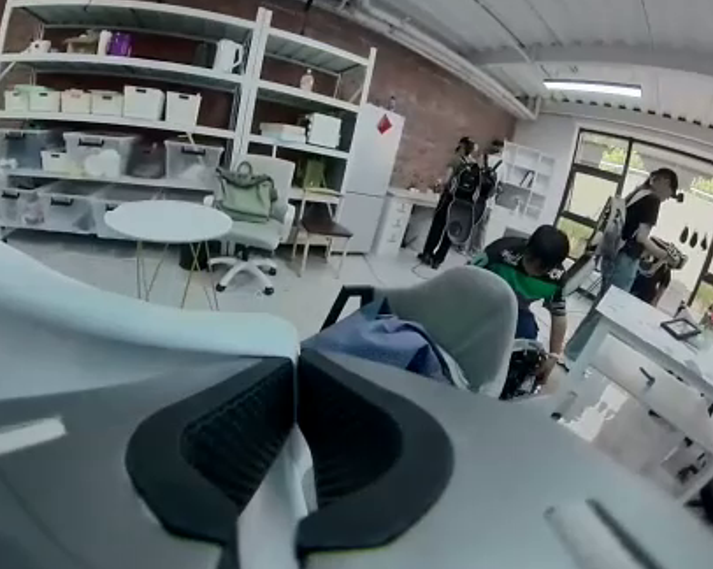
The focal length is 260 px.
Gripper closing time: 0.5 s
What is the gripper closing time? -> The gripper closing time is 0.5 s.
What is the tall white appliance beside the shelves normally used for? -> It is used to keep food and drinks cold.
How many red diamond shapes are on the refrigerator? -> One
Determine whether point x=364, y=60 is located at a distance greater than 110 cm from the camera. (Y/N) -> Y.
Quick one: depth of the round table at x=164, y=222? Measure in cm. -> I'd estimate 78 cm.
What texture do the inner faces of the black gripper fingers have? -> Ridged
